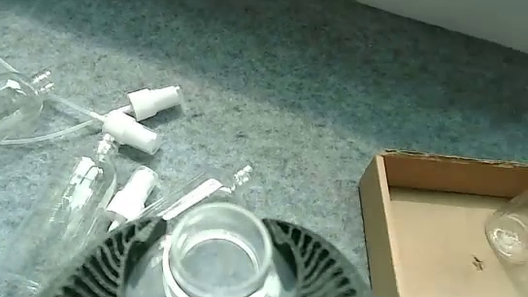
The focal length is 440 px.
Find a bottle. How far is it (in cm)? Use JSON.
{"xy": [56, 232], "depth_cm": 29.9}
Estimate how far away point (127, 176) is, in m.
0.33
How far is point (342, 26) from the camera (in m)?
0.44
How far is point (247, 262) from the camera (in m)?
0.11
